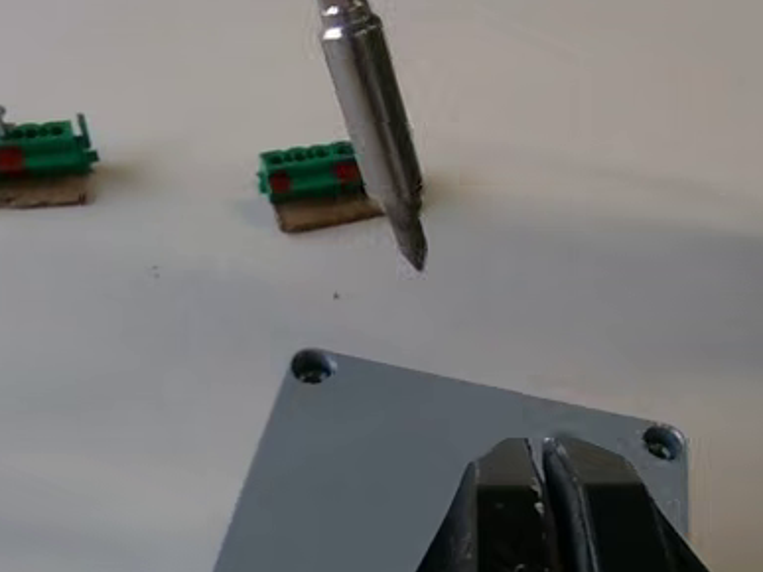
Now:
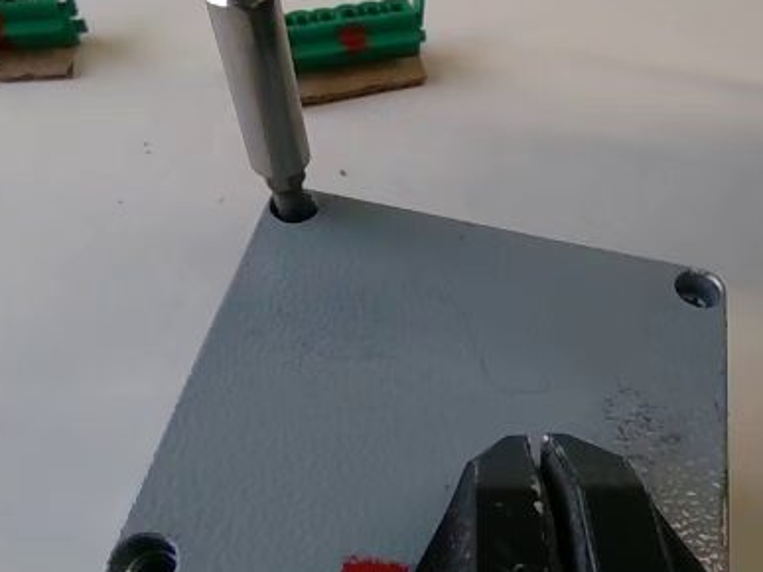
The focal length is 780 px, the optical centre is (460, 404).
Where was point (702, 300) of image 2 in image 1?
[667, 450]
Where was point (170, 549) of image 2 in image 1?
out of view
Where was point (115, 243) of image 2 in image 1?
[129, 367]
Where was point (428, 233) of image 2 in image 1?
[430, 391]
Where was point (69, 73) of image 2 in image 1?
[82, 200]
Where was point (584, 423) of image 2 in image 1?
hidden
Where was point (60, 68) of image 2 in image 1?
[73, 195]
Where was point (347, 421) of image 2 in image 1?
[367, 570]
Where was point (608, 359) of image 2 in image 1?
hidden
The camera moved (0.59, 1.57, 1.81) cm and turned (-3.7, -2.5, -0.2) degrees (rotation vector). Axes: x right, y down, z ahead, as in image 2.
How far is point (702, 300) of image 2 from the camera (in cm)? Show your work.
Match in image 1: (667, 450)
Lens distortion: small
Corrected for the turn = (667, 450) rotated by (3.7, 2.5, 0.2) degrees = (703, 401)
Parallax in y = 401 - 300 = 101 px
Pixels from centre = 401 - 404 = -3 px
Depth = (focal length * move down - pixels from centre * move ahead) / parallax = (780 * 1.57 - (-3) * 1.81) / 101 = (1224.6 - (-5.43)) / 101 = 1230.03 / 101 = 12.2 cm
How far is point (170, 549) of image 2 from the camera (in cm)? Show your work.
Match in image 1: out of view, so can't triangulate
Depth by eye ~ 9.5 cm
